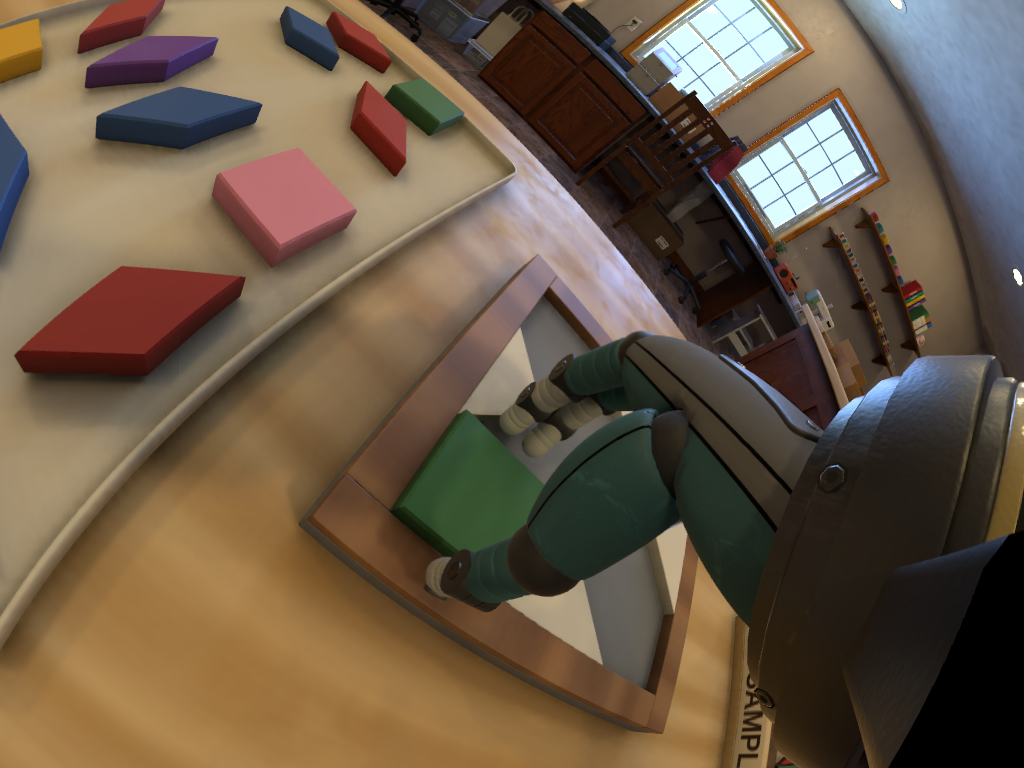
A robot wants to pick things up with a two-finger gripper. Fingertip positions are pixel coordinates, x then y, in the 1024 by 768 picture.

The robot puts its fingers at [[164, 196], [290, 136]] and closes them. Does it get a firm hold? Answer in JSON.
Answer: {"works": false, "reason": "misses"}

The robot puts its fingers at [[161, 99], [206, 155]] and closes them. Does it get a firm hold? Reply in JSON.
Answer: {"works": true}

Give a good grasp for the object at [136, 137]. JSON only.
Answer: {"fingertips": [[132, 98], [200, 172]]}

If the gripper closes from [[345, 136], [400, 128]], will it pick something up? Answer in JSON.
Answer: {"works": true}

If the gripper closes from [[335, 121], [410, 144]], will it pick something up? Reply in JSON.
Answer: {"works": true}

